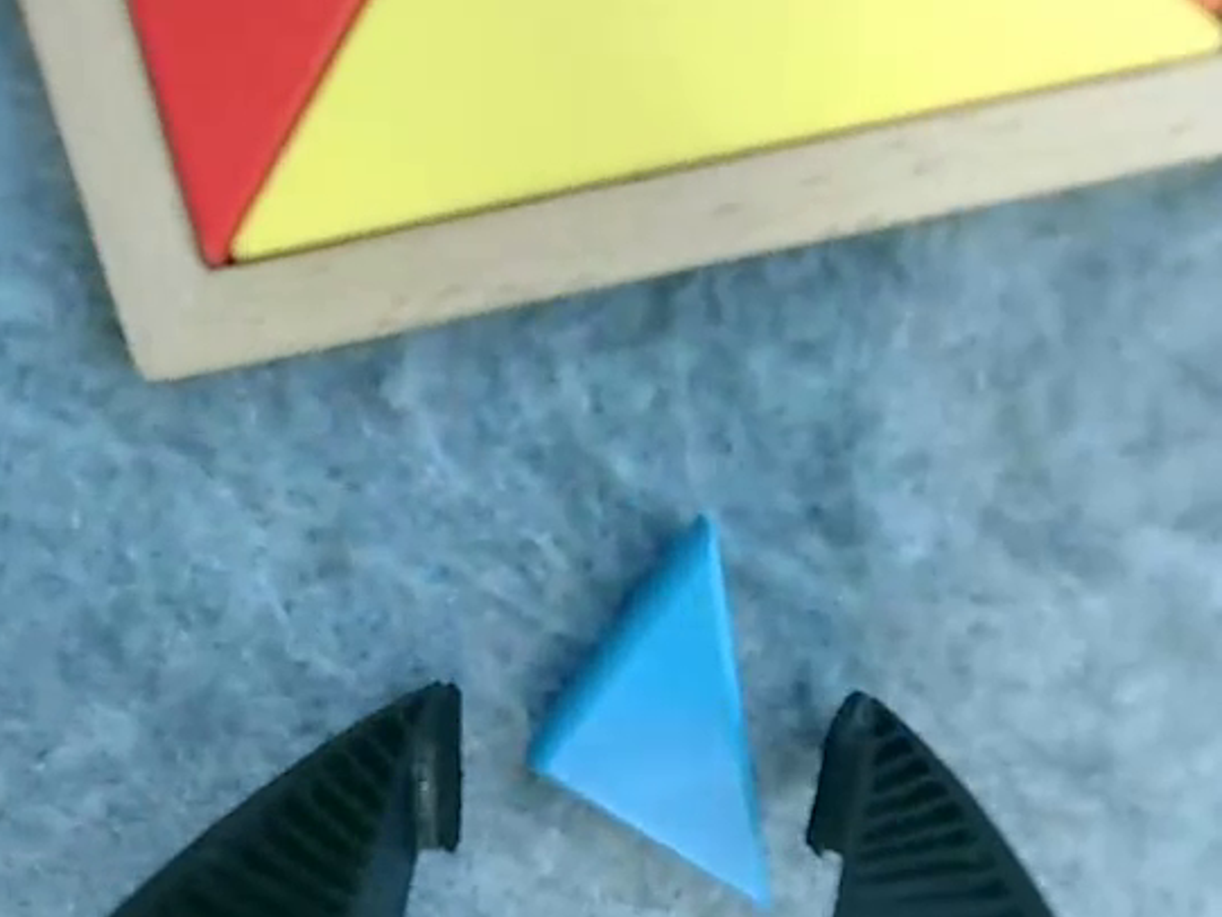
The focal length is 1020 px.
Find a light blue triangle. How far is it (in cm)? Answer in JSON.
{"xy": [642, 737], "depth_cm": 11.4}
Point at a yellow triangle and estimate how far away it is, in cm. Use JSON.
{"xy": [470, 95], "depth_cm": 9.3}
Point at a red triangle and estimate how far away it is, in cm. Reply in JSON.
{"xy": [236, 50], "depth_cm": 9.2}
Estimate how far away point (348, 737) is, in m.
0.107
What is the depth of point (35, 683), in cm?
11.8
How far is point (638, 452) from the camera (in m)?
0.112
